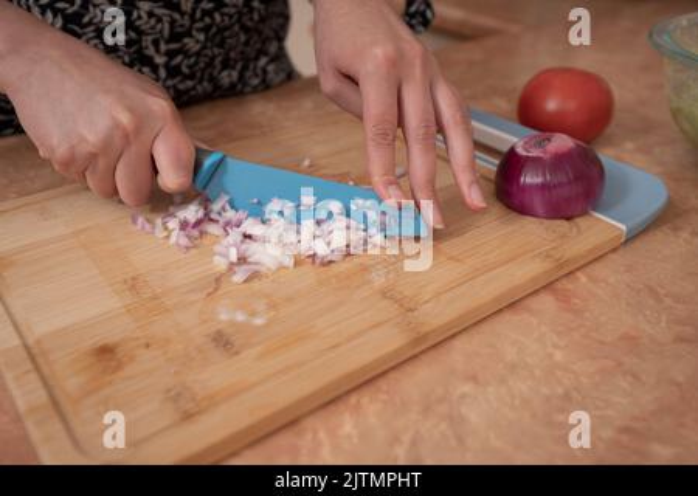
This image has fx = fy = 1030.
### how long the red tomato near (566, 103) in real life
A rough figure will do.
It's 7 centimeters long.

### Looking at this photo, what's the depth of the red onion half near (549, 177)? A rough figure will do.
It's roughly 68 centimeters from the lens.

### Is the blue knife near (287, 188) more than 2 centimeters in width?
yep

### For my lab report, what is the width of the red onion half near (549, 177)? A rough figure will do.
Around 7 centimeters across.

